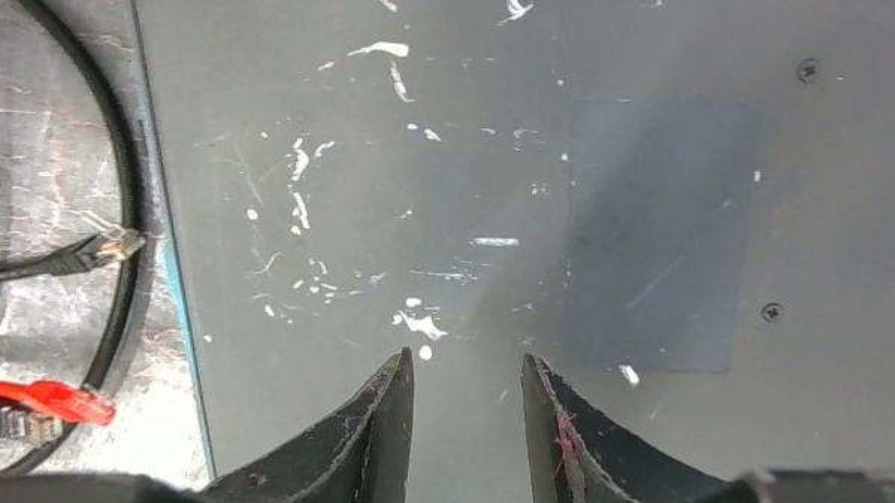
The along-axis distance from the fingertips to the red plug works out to 2.3cm.
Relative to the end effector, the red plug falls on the left.
